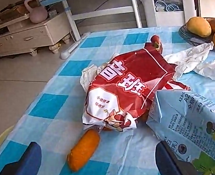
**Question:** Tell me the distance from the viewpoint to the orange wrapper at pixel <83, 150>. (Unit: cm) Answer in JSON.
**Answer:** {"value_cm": 19.9}

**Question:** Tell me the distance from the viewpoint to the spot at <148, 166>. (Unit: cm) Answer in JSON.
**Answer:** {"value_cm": 18.3}

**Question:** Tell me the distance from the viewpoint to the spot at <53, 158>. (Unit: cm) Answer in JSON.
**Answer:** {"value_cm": 21.9}

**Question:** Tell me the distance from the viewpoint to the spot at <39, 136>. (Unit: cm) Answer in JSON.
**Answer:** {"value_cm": 25.5}

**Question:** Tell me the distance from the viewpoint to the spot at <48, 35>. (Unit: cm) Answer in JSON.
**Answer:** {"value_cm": 151.0}

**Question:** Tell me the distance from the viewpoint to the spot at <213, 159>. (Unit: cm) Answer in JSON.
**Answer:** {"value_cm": 14.1}

